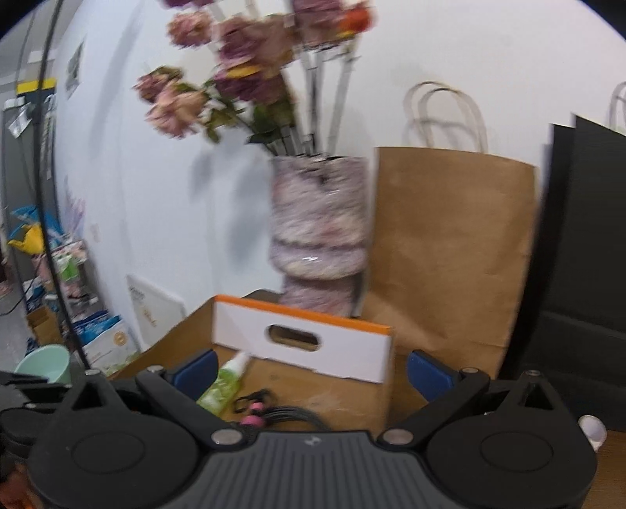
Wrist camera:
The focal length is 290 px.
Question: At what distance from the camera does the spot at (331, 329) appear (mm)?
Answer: 321

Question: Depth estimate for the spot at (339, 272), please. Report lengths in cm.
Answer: 35.1

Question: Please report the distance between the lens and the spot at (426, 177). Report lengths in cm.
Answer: 30.9

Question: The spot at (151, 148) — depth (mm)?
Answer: 664

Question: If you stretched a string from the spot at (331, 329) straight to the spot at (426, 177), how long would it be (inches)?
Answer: 8.2

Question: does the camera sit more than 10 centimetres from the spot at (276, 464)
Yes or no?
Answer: No

